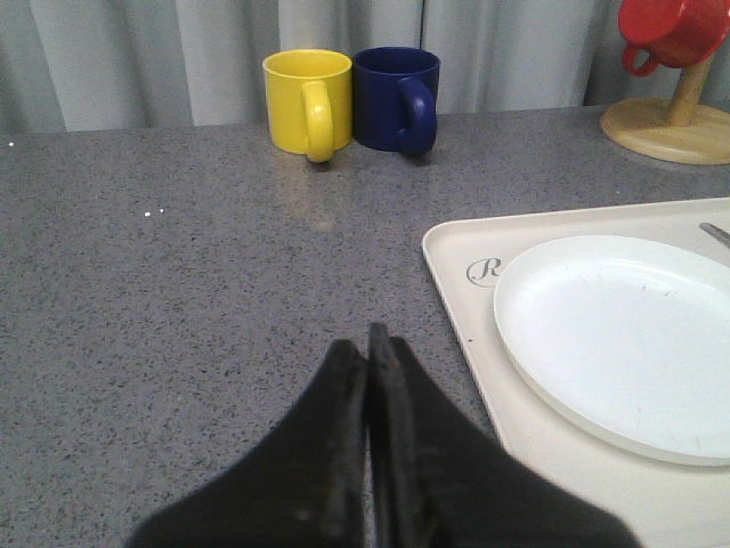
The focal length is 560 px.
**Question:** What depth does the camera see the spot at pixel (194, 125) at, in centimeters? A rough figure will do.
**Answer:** 63 centimeters

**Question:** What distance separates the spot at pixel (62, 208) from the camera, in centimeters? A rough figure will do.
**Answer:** 48 centimeters

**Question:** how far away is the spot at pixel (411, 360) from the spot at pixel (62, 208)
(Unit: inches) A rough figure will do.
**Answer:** 18 inches

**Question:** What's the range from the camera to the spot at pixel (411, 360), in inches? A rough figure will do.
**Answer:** 4 inches

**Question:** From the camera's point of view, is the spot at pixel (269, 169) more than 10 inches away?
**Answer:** yep

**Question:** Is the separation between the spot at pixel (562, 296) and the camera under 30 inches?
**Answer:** yep

